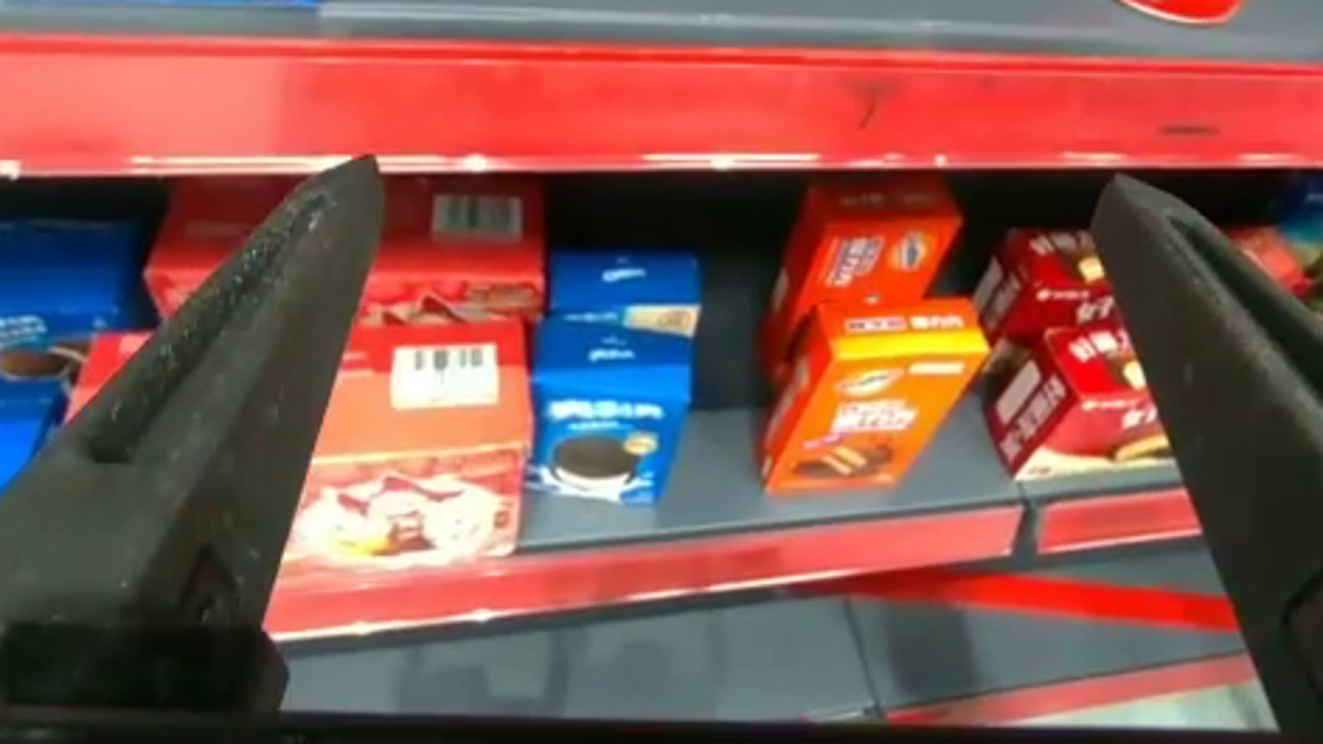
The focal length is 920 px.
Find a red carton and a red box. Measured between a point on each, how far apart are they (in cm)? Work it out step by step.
Red carton: pixel (874, 228), depth ≈ 62.0 cm
Red box: pixel (1074, 416), depth ≈ 64.4 cm
Difference across the image ≈ 19.7 cm
Depth difference = 64.4 - 62.0 = 2.4 cm
Straight-line distance = √(difference across the image² + depth difference²) = √(19.7² + 2.4²) = 19.8 cm
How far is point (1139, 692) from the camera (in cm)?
105.0
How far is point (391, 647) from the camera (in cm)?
93.0
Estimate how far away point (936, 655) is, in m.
1.019
